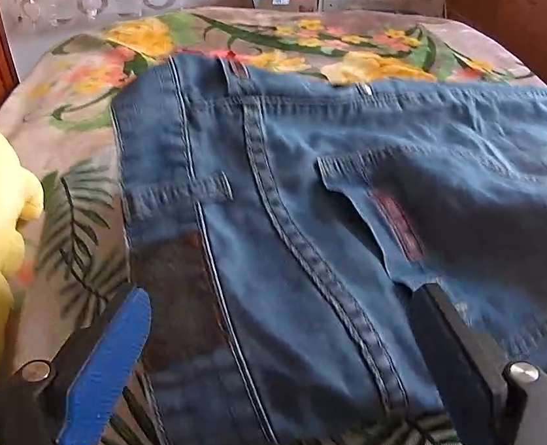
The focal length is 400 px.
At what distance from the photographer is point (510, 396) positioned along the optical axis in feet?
0.22

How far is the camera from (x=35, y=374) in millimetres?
71

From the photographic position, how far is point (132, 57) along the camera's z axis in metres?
0.88

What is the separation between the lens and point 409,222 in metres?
0.22

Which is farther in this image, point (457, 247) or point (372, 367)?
point (457, 247)

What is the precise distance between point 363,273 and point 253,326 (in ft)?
0.19

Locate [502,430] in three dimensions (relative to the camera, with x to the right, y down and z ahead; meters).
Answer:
(0.043, 0.041, 0.061)

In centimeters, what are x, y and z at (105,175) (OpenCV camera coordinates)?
(-12.4, -3.3, 28.0)

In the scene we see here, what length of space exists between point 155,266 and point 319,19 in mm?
1234

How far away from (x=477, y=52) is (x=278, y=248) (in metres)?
1.24

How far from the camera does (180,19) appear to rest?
1.07 m

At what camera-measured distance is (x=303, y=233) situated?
0.20 m

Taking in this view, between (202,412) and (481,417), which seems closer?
(481,417)

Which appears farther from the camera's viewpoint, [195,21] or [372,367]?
[195,21]

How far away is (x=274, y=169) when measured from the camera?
224mm

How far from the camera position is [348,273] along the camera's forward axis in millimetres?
183

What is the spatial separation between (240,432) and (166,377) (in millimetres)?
36

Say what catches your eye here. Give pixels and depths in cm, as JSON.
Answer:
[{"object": "folded pants", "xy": [355, 219], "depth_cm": 21.3}]
